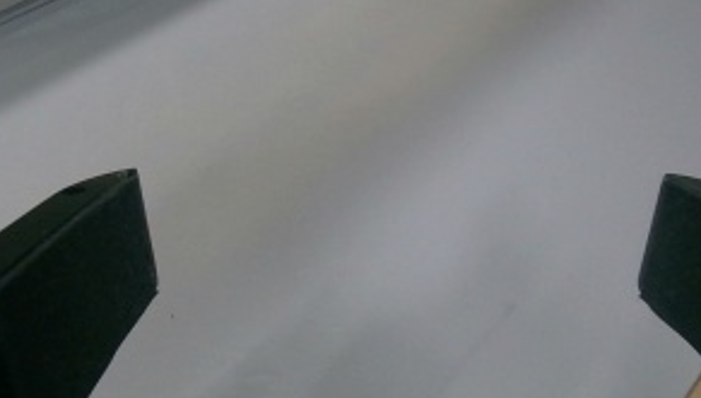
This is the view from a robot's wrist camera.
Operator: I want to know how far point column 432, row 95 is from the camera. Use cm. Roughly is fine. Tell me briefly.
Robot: The range from the camera to point column 432, row 95 is 18 cm.
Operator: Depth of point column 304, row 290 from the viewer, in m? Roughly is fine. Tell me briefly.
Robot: Point column 304, row 290 is at a depth of 0.14 m.
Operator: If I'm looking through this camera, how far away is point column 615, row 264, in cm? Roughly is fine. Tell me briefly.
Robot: The z-distance from the camera to point column 615, row 264 is 15 cm.
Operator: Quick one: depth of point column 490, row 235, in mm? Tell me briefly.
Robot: Relative to the camera, point column 490, row 235 sits at a depth of 153 mm.
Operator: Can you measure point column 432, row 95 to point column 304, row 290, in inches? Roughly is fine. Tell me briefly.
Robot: Taking depth into account, point column 432, row 95 and point column 304, row 290 are 3 in apart.
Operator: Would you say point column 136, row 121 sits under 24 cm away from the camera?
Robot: yes
